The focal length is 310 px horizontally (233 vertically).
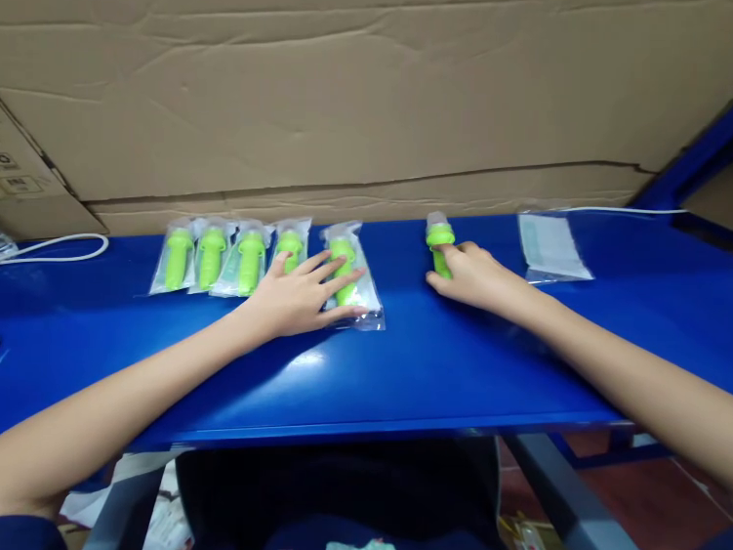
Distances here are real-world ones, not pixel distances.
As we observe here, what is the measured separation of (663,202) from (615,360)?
0.477 m

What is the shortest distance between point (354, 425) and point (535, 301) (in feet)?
0.690

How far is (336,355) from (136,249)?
419 millimetres

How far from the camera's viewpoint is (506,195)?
56.9cm

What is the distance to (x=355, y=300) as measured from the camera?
354 mm

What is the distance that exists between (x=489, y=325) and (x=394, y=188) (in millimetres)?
296

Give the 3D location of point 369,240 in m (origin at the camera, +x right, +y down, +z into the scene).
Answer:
(-0.001, -0.062, 0.440)

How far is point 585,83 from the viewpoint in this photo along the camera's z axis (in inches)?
17.47

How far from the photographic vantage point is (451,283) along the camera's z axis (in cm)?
34.9

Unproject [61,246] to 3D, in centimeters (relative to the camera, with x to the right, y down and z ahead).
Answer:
(-49.0, -6.2, 40.4)

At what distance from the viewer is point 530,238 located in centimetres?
51.4

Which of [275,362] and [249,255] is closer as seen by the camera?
[275,362]

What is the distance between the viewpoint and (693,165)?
553mm

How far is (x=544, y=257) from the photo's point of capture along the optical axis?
47.3cm

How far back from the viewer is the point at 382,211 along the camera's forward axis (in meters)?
0.531

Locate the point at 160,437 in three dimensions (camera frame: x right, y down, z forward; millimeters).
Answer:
(-171, 180, 226)

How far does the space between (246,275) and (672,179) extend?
2.139 ft

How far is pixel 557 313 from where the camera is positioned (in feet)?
0.989

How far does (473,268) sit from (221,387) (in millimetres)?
285
